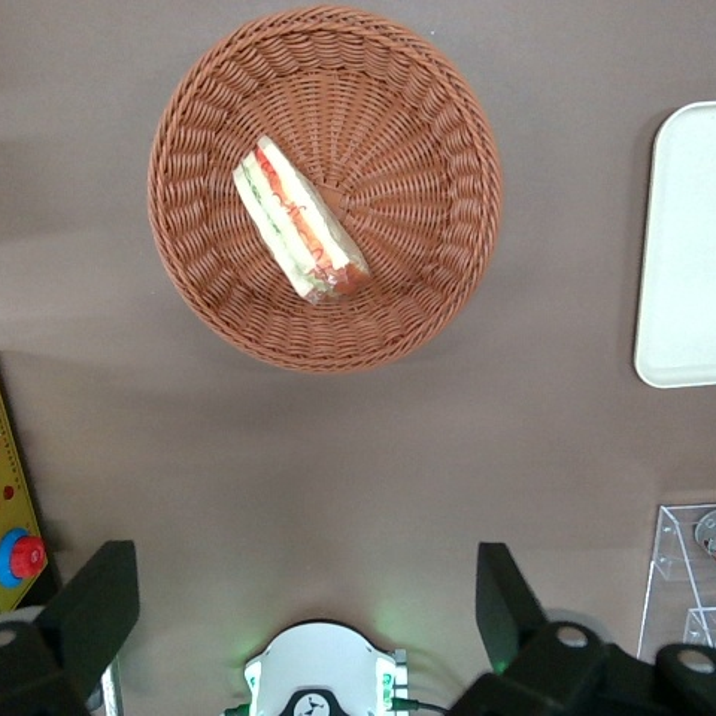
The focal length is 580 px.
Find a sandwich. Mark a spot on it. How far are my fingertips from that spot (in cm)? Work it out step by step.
Where the fingertips would meet: at (311, 551), depth ≈ 16.3 cm
Sandwich: at (299, 224), depth ≈ 44.3 cm
Forward = object depth - fingertip depth = 44.3 - 16.3 = 28.0 cm
Right of the fingertips ≈ -3.0 cm
Down from the fingertips ≈ -16.1 cm
Straight-line distance = sqrt(forward^2 + right^2 + down^2) = sqrt(28.0^2 + (-3.0)^2 + (-16.1)^2) = 32.4 cm
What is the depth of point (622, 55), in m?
0.488
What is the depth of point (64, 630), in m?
0.112
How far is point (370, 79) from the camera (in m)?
0.485
